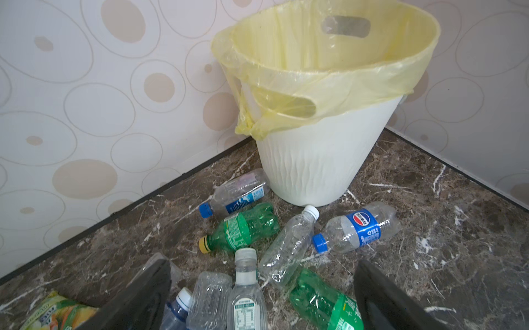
Query: In the camera frame (x right, y down, z forward), what are the coordinates of the green bottle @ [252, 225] if the origin is placed at the point where the gripper's fingertips meet? Use meters.
Result: (-0.018, 0.054, 0.252)
Query: Estimate the position of the green-and-white label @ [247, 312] with respect to the gripper's fingertips: three numbers x, y, z in meters, camera axes x right, y down, z forward.
Result: (-0.022, 0.149, 0.174)
